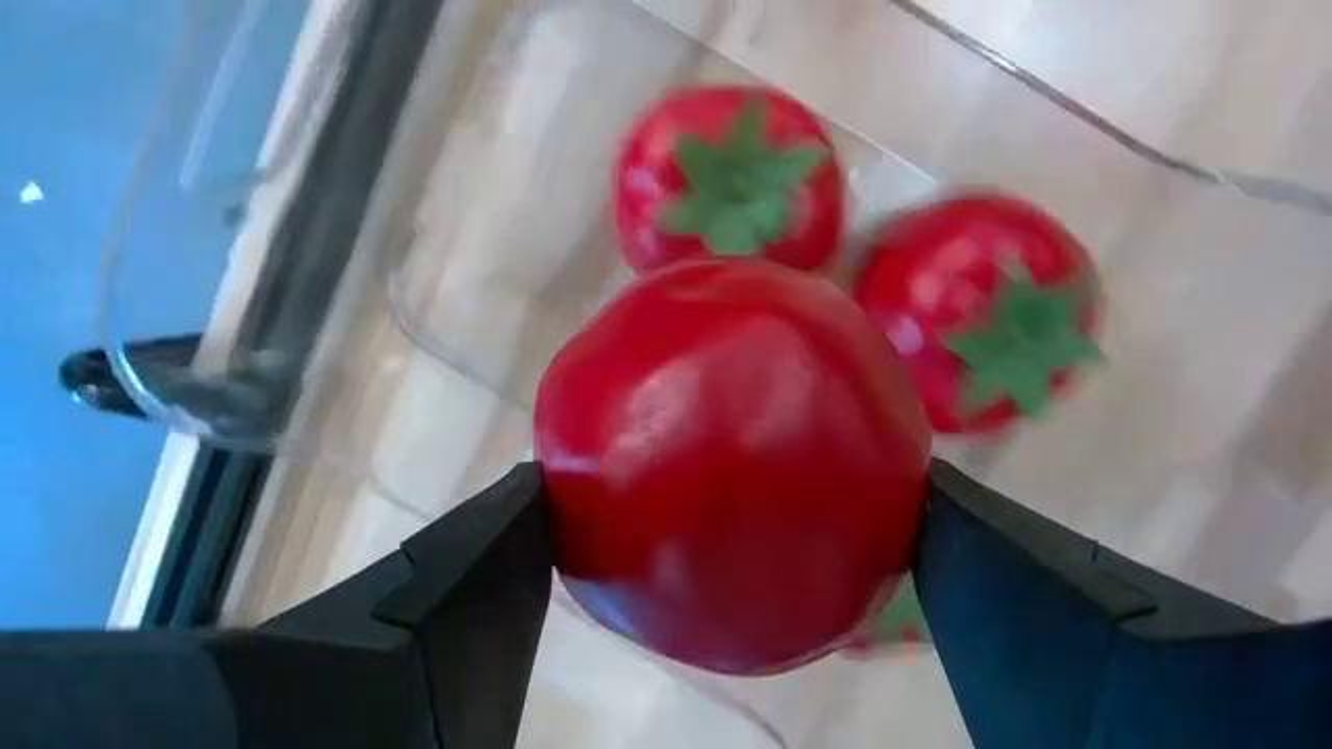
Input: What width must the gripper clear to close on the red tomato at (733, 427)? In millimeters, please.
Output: It's about 55 mm across.
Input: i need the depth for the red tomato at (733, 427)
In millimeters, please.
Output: It's roughly 89 mm from the lens.
